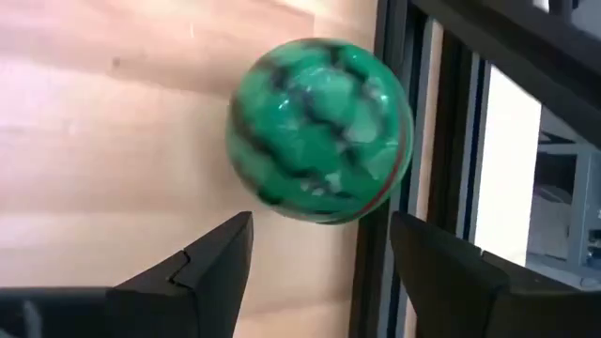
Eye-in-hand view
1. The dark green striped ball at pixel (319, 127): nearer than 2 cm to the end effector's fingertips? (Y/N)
N
